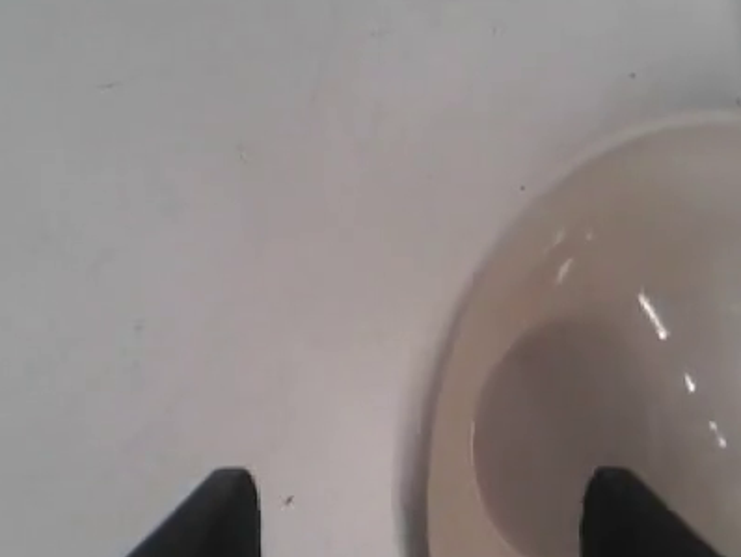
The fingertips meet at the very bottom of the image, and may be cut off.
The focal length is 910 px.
> State the lateral offset of the white bowl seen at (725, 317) with respect to the gripper tips.
Something like 6.9 cm to the right.
> How far to go forward till I'm level with the white bowl?
About 9.1 cm.
